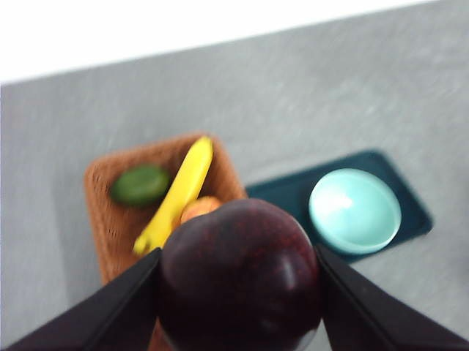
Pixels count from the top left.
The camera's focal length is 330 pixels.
[request] Which would be closer to the fingertips, the pale green bowl located at (x=355, y=215) or the banana located at (x=187, y=183)?
A: the pale green bowl
B: the banana
[reply] B
[request] how far r the fingers from the red apple located at (x=238, y=274)
A: 0.027 m
B: 0.012 m
C: 0.057 m
D: 0.006 m
[reply] A
